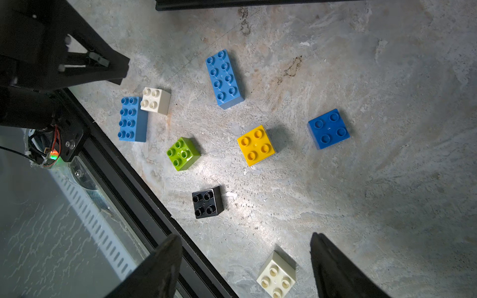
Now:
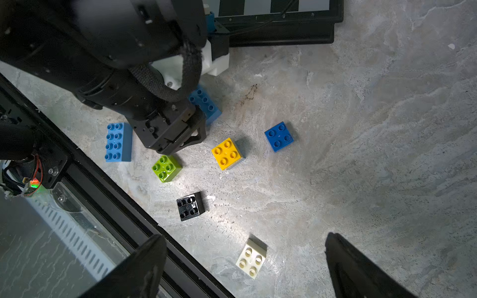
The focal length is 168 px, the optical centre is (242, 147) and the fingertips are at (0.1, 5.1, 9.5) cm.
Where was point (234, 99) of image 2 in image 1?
[269, 75]
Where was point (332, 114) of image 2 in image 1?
[410, 103]
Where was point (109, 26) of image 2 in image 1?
out of view
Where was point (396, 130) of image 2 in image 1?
out of view
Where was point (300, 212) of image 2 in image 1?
[346, 230]
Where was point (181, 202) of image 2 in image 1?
[197, 197]
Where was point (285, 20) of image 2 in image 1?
out of view
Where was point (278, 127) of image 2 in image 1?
[329, 116]
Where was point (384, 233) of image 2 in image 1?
[471, 280]
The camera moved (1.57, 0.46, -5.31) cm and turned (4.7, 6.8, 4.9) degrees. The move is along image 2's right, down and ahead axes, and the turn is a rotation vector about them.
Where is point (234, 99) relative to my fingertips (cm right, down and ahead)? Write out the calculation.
In image 1: (269, 75)
Lens distortion: small
With the camera's turn undone = (269, 75) rotated by (-4.7, -6.8, -4.9) degrees = (243, 90)
Disparity in x = 243 − 234 = 9 px, too small to triangulate
Depth ≈ 27.3 cm
Right of the camera ≈ -1.4 cm
Down from the camera ≈ -7.2 cm
Offset = (right, down, depth) − fingertips = (-1.4, -7.2, 27.3) − (0.1, 5.1, 9.5) = (-1.5, -12.3, 17.8) cm
Between the fingers? no
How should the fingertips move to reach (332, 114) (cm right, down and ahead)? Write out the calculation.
In image 1: (410, 103)
Lens distortion: small
With the camera's turn undone = (410, 103) rotated by (-4.7, -6.8, -4.9) degrees = (368, 109)
Disparity in x = 368 − 332 = 36 px
Pixels from centre = 368 − 242 = 126 px
Depth = (focal length × move right − pixels from centre × move ahead) / disparity = (168 × 1.57 − 126 × (-5.31)) / 36 = (263.76 − (-669.06)) / 36 = 932.82 / 36 = 25.9 cm
Right of the camera ≈ 13.7 cm
Down from the camera ≈ -4.7 cm
Offset = (right, down, depth) − fingertips = (13.7, -4.7, 25.9) − (0.1, 5.1, 9.5) = (13.6, -9.8, 16.4) cm
Between the fingers? no
